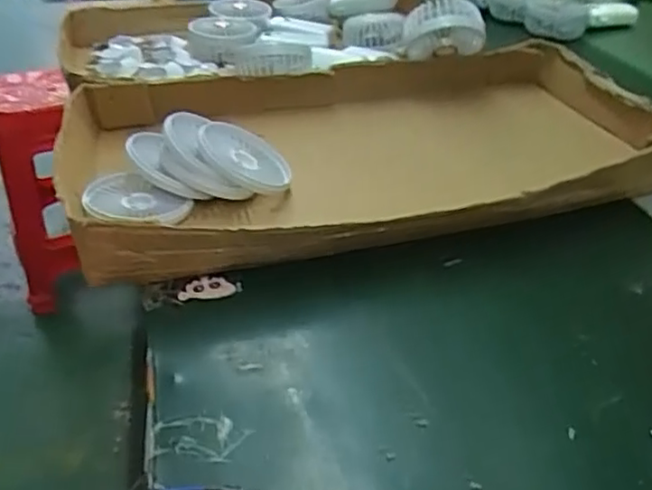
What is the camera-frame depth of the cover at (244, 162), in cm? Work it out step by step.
Edge pixels: (197, 134), (291, 181)
True size across the line of sight ≈ 9.0 cm
Apparent size = sqrt((291 - 197)^2 + (181 - 134)^2) = 105 px
Focal length ≈ 640 px
Depth = focal length * true size / apparent size = 640 * 9.0 / 105 = 54.9 cm
